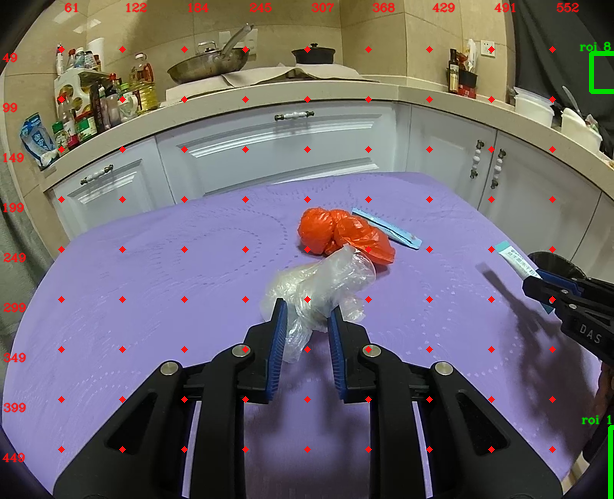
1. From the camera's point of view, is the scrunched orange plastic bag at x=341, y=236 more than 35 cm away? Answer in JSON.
{"value": false}
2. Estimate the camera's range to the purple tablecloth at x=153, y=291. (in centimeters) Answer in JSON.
{"value_cm": 21.0}
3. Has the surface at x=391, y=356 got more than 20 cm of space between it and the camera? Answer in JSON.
{"value": false}
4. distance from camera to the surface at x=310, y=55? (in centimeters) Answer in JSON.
{"value_cm": 71.3}
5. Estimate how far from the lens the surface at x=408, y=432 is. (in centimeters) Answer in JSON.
{"value_cm": 4.3}
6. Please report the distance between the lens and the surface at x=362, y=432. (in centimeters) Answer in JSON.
{"value_cm": 11.1}
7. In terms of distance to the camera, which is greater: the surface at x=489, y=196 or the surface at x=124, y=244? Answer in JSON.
{"value": "surface at x=489, y=196"}
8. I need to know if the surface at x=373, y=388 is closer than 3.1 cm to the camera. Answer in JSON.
{"value": false}
